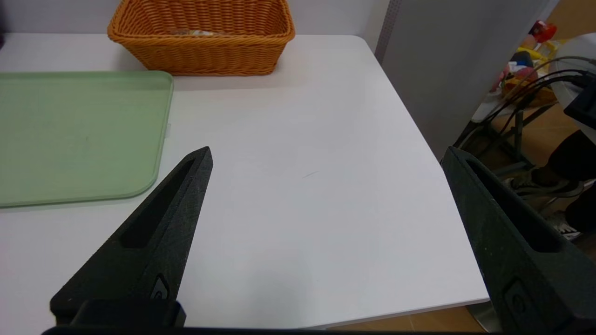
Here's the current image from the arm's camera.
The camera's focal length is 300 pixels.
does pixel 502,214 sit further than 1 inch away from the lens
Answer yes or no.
Yes
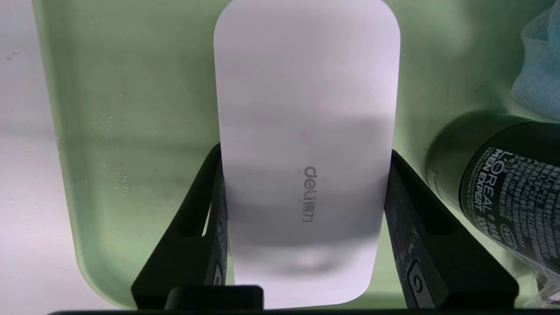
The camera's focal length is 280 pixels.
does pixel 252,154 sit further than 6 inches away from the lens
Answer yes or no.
No
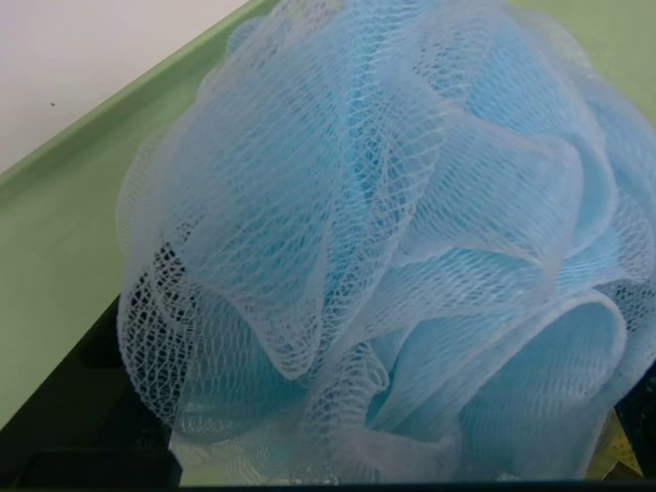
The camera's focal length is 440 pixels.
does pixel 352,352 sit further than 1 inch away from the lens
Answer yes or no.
Yes
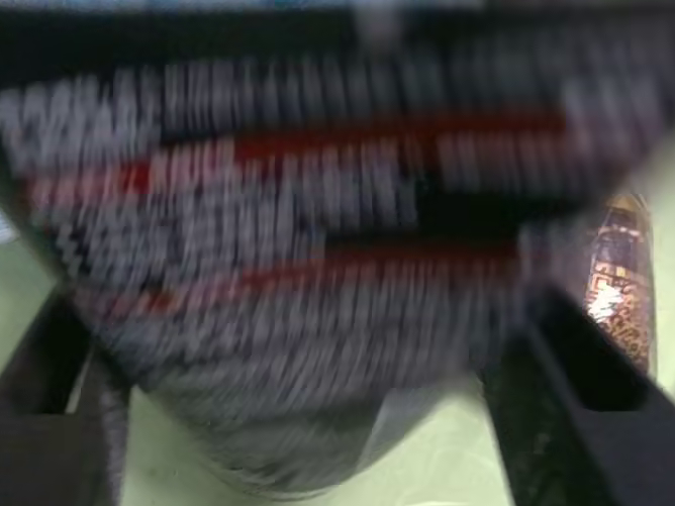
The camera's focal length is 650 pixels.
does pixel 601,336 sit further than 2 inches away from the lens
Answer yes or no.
Yes
